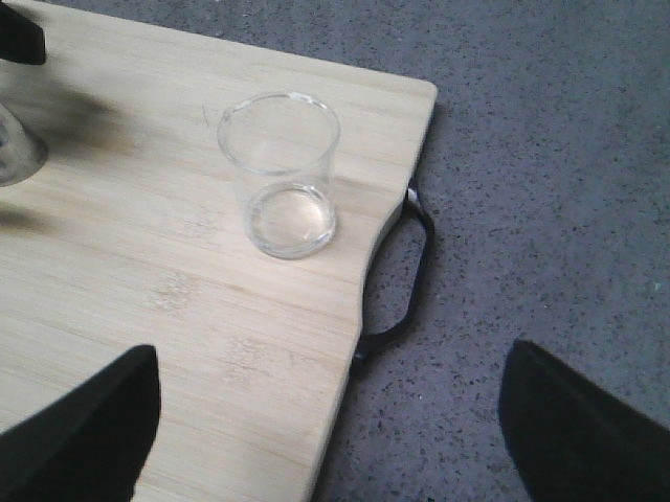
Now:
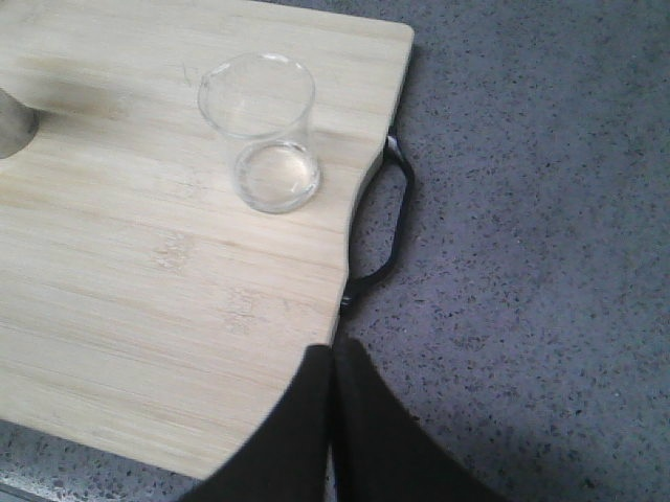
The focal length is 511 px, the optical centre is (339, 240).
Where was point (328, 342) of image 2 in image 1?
[336, 404]
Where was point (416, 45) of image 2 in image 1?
[438, 103]
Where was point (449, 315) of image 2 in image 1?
[470, 382]
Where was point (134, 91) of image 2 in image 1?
[151, 128]
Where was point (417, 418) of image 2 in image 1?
[432, 500]
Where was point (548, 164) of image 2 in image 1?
[574, 228]
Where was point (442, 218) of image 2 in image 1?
[463, 276]
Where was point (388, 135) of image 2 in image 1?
[409, 187]
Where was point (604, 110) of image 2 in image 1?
[631, 177]
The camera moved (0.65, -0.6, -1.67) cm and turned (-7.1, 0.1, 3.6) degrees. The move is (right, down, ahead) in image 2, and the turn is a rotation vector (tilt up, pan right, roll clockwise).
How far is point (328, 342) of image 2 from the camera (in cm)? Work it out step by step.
Match in image 1: (336, 404)
Lens distortion: small
Without the rotation = (336, 404) rotated by (7.1, -0.1, -3.6) degrees = (343, 336)
Parallax in x = 343 - 328 = 15 px
Pixels from centre = 343 - 339 = 4 px
Depth = (focal length * move right - pixels from centre * move ahead) / parallax = (511 * 0.65 - 4 * (-1.67)) / 15 = (332.15 - (-6.68)) / 15 = 338.83 / 15 = 22.6 cm
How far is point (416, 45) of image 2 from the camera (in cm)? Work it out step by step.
Match in image 1: (438, 103)
Lens distortion: small
Without the rotation = (438, 103) rotated by (7.1, -0.1, -3.6) degrees = (430, 26)
Parallax in y = 26 - 45 = -19 px
Pixels from centre = 26 - 240 = -214 px
Depth = (focal length * move down - pixels from centre * move ahead) / parallax = (511 * (-0.6) - (-214) * (-1.67)) / (-19) = (-306.6 - 357.38) / (-19) = -663.98 / (-19) = 34.9 cm
